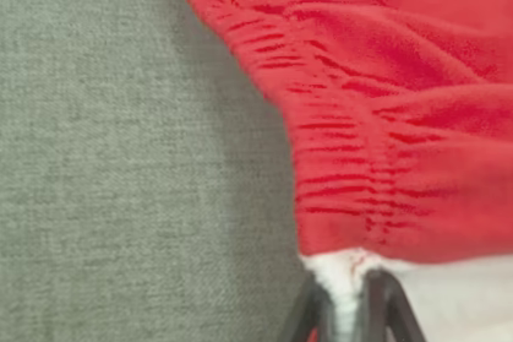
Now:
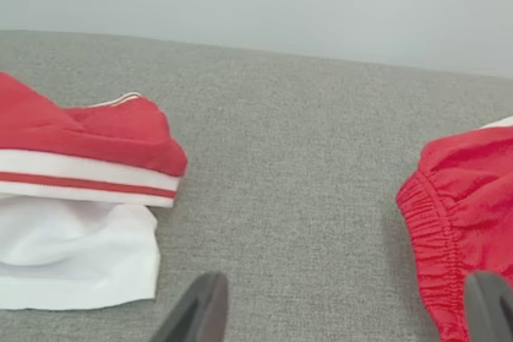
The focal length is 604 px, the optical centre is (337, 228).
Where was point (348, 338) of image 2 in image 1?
[46, 76]
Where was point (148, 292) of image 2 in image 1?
out of view
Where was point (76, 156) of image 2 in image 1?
out of view
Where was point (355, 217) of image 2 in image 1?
out of view
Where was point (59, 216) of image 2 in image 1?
out of view
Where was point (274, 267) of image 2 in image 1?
out of view
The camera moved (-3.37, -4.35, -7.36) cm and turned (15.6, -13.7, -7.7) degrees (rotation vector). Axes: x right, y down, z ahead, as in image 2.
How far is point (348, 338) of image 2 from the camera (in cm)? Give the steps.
In image 1: (46, 76)
Lens distortion: small
Corrected for the turn = (46, 76) rotated by (-15.6, 13.7, 7.7) degrees = (225, 225)
Parallax in x = 225 − 348 = -123 px
Pixels from centre = 225 − 337 = -112 px
Depth = (focal length × move right − pixels from centre × move ahead) ÷ parallax = (604 × (-3.37) − (-112) × (-7.36)) ÷ (-123) = (-2035.48 − 824.32) ÷ (-123) = -2859.8 ÷ (-123) = 23.3 cm
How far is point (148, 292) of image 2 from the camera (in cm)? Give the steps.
In image 1: out of view, so can't triangulate
Depth by eye ≈ 22.7 cm
